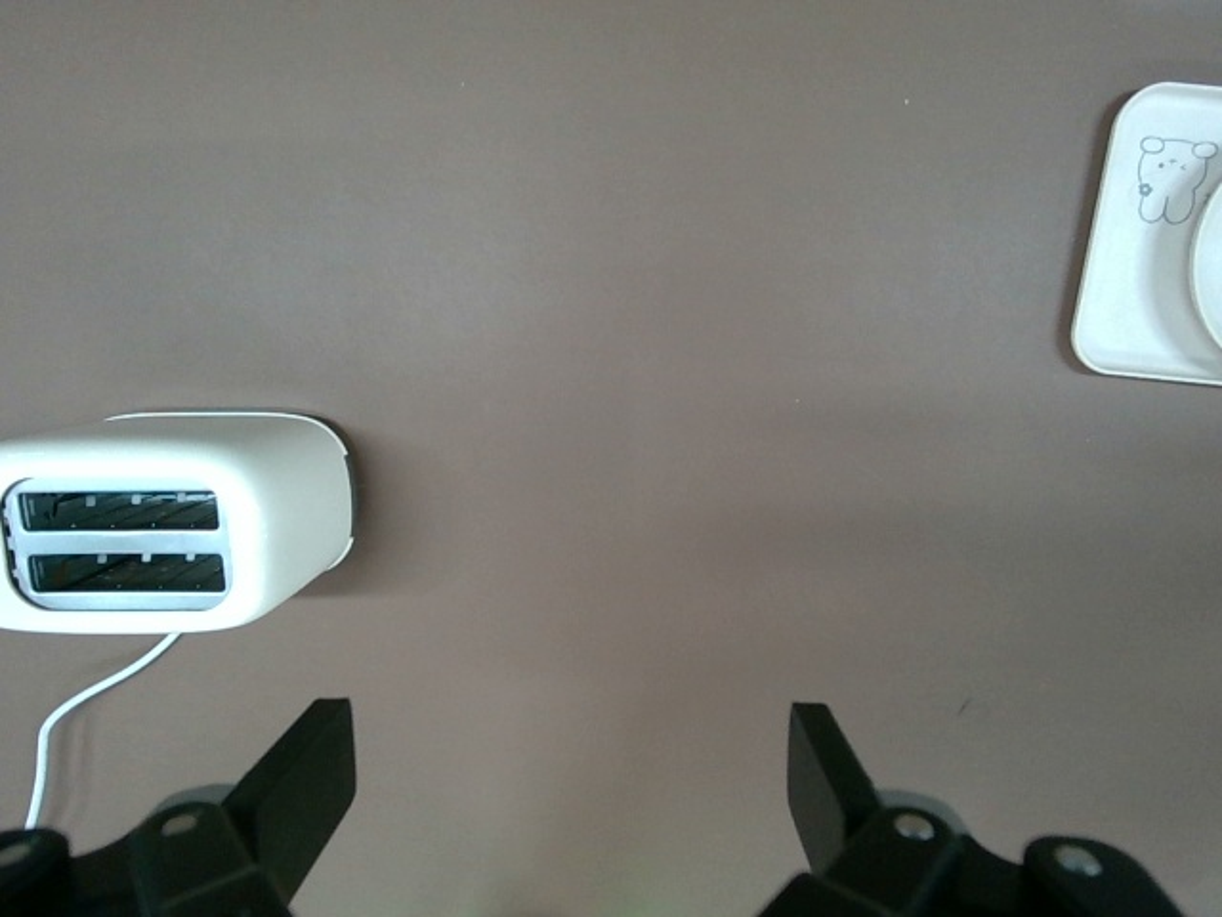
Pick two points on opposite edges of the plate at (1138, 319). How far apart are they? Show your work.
Physical span ≈ 22.2 cm
Opposite edges: (1146, 88), (1146, 377)
Span in the image = 377 − 88 = 289 px
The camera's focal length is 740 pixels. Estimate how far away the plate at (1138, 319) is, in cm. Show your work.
Depth = focal length × physical span / span in the image = 740 × 22.2 / 289 = 56.8 cm
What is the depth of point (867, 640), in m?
0.650
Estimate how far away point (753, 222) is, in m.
0.587
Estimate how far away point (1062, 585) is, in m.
0.640
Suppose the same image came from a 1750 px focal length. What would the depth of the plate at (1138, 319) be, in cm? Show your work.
Depth = focal length × physical span / span in the image = 1750 × 22.2 / 289 = 134.4 cm
